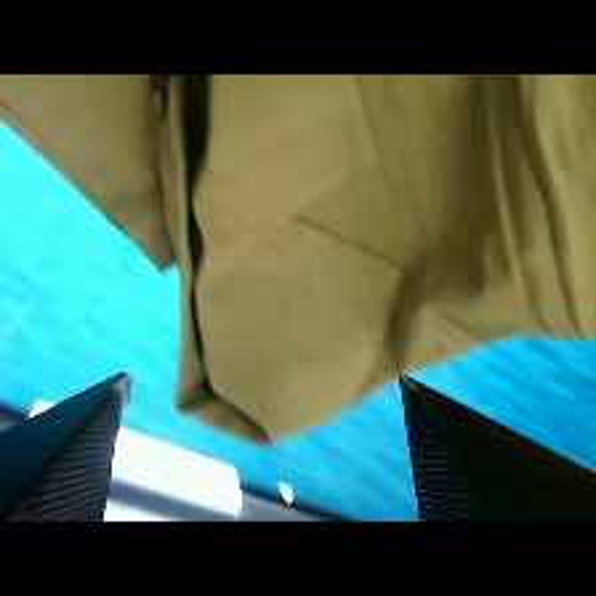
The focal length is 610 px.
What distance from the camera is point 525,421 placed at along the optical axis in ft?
0.94

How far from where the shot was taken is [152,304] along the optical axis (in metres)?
0.25

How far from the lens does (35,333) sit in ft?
0.82

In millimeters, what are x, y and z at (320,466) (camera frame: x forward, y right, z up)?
(285, 29, -64)

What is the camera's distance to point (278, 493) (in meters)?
0.29

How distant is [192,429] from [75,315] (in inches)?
2.82

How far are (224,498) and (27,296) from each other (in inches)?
5.01

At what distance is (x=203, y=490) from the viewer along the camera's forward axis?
0.931ft

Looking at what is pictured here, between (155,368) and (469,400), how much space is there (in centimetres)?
14.2

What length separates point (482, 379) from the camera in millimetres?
275

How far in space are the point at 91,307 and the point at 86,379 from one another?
3.3 cm

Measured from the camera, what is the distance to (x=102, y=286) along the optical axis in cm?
24.6

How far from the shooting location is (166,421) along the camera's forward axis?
27.0cm

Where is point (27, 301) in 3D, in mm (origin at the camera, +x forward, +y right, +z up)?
(246, -93, 11)

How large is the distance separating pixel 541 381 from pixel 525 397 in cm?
1.0

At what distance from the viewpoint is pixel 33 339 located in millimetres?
252

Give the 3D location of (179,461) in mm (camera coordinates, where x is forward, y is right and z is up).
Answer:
(277, -36, -60)
